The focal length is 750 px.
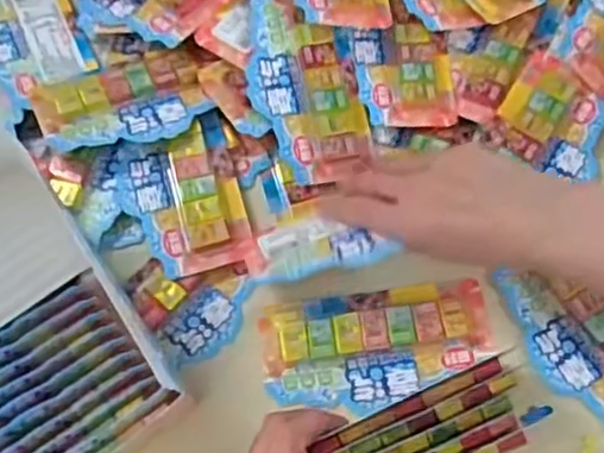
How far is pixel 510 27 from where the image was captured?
54.7 centimetres

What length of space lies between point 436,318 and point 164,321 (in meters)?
0.176

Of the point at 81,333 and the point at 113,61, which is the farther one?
the point at 113,61

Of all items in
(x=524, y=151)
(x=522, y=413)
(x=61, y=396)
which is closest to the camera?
(x=61, y=396)

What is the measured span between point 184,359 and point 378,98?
0.224m

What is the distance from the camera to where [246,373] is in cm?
47.8

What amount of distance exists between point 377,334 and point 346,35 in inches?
8.70

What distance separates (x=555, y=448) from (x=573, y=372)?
48 mm

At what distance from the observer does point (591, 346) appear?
470 millimetres

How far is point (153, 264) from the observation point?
0.504 metres

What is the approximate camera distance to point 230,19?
53.9 cm

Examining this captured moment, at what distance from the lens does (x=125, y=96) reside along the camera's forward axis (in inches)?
20.66

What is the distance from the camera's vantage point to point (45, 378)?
1.344ft

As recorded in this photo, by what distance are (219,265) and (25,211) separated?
12.7 cm

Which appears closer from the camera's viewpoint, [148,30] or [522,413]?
[522,413]

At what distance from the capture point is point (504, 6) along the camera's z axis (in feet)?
1.777

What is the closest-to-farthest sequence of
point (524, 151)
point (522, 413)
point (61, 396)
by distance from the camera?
point (61, 396) → point (522, 413) → point (524, 151)

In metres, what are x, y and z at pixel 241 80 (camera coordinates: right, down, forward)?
(-0.041, -0.101, 0.523)

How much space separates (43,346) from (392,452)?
0.663 ft

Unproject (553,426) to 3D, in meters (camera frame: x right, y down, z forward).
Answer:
(0.153, 0.122, 0.456)

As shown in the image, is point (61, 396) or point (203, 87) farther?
point (203, 87)

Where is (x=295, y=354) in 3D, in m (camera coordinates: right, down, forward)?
(-0.004, 0.081, 0.472)

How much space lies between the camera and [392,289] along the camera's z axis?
1.618ft
